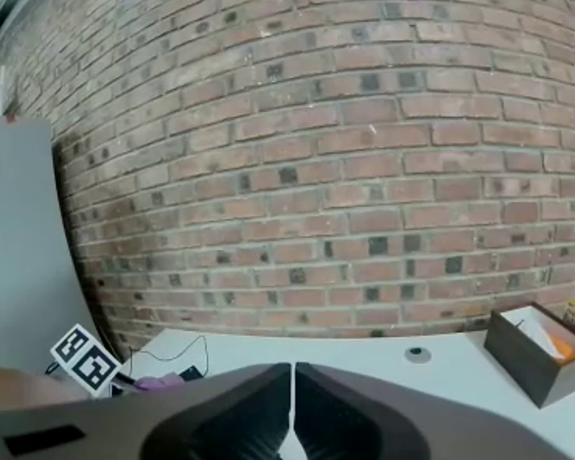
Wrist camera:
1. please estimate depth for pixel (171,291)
64.0 centimeters
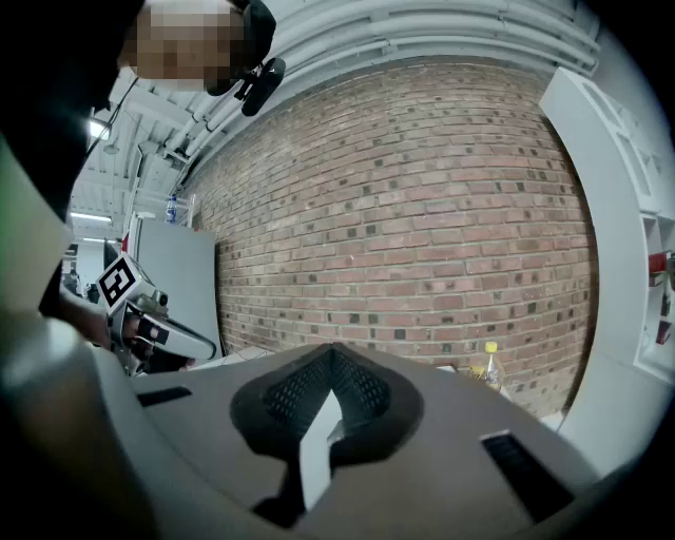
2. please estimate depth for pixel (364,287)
61.4 centimeters
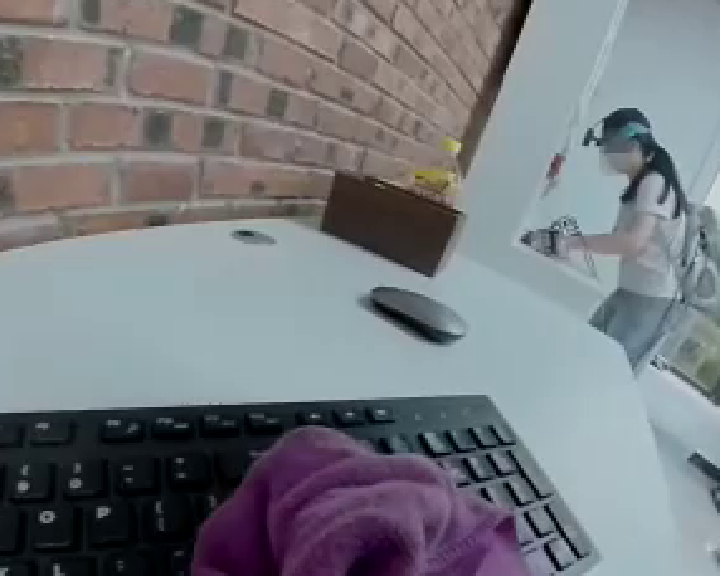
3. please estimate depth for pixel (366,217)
59.5 centimeters
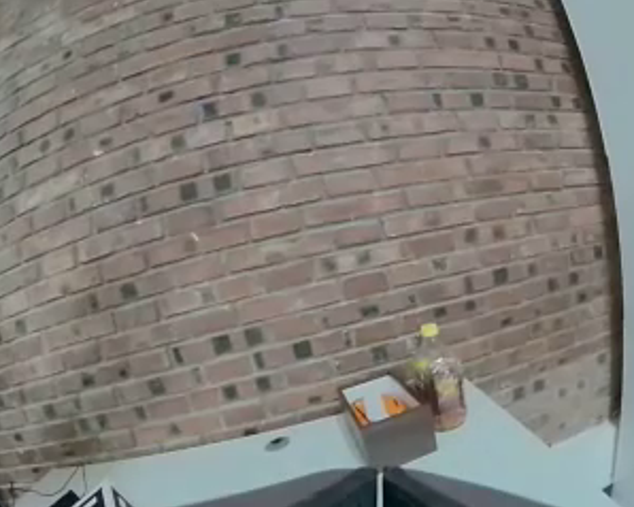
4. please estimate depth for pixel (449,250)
74.2 centimeters
